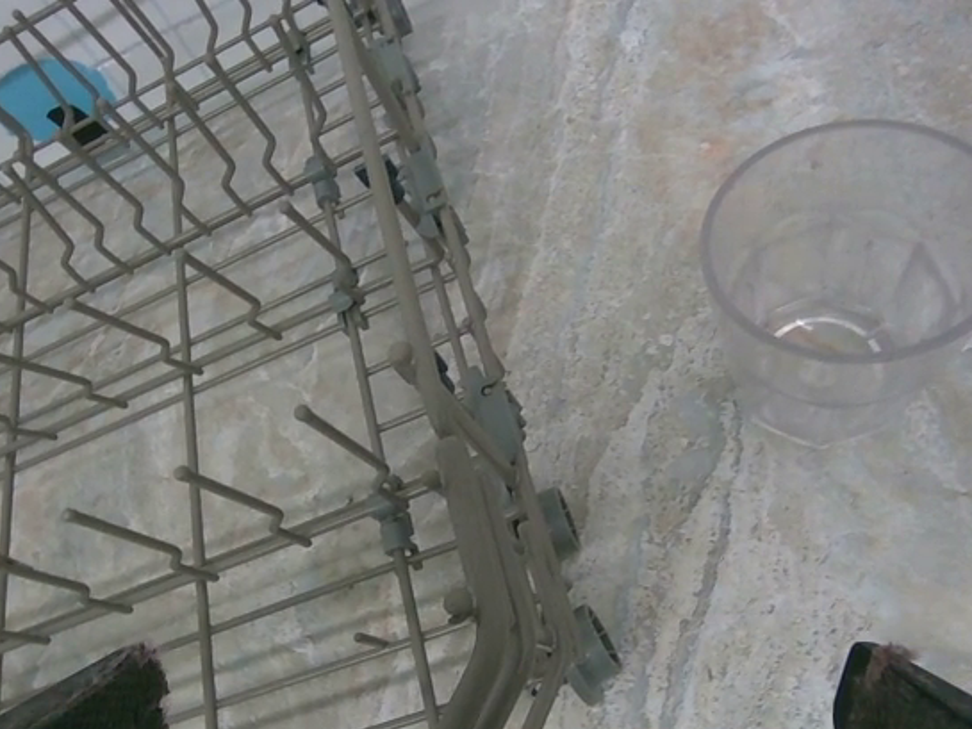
Is the fingertip distance to the dish rack located at (213, 280) shorter than 45 cm? Write 1 for yes and 0 for no.
1
